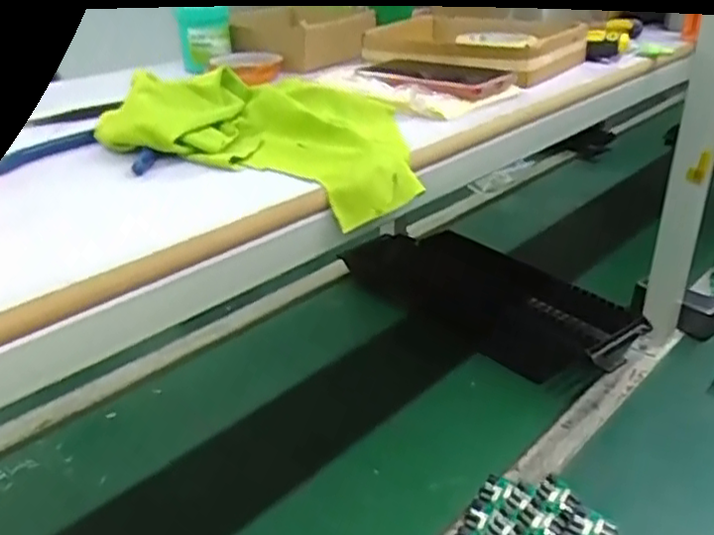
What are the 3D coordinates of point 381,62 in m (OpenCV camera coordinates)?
(0.028, -0.237, 0.774)

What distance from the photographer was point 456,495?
0.80 metres

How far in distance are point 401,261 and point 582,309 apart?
0.35 m

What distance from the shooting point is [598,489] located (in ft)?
2.80

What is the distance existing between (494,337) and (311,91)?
25.49 inches

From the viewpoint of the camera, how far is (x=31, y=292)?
1.664ft

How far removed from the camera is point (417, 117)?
57.9cm

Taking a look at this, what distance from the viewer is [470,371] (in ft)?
3.25

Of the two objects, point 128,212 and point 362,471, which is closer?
point 128,212

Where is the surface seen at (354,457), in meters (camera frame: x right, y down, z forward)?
(-0.003, 0.240, 0.843)

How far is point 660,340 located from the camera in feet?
3.44

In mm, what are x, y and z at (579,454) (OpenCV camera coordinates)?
(283, 238, 849)

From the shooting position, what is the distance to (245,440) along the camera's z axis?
2.770 ft

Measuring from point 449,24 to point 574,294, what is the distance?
1.418ft

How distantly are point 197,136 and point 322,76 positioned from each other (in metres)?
0.23

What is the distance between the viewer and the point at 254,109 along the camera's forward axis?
54.7 centimetres

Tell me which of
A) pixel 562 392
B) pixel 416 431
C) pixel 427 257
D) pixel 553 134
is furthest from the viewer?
pixel 427 257

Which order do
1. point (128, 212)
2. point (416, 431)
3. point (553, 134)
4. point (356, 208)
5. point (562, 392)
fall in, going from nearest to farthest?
point (356, 208), point (128, 212), point (553, 134), point (562, 392), point (416, 431)

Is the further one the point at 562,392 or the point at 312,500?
the point at 562,392

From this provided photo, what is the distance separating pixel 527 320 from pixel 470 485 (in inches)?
12.17

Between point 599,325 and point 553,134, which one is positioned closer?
point 553,134

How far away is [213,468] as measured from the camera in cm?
80.9

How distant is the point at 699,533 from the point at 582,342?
27.5 cm
